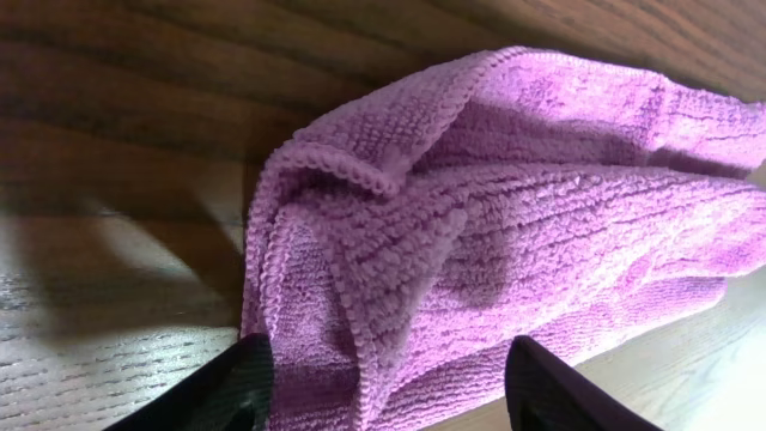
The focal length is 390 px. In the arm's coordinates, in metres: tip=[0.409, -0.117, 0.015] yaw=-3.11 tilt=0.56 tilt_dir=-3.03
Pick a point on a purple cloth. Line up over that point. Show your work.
Purple cloth: at (476, 216)
Spot straight below the gripper: (383, 353)
Offset right in the image ≈ 0.024 m
Offset up in the image ≈ 0.033 m
Image right, in the arm's axes = (cos(yaw), sin(yaw)) = (cos(-3.11), sin(-3.11)) = (-1.000, -0.032)
Image up, in the arm's axes = (-sin(yaw), cos(yaw)) = (0.032, -1.000)
Move = offset right × image right + offset up × image up = 0.024 × (-1.000, -0.032) + 0.033 × (0.032, -1.000) = (-0.023, -0.034) m
Goal = tip + move = (0.409, -0.117) + (-0.023, -0.034) = (0.386, -0.151) m
Distance to move = √((-0.023)² + (-0.034)²) = 0.041 m
Lined up already (within 0.02 m)? 0.041 ≥ 0.02, so no
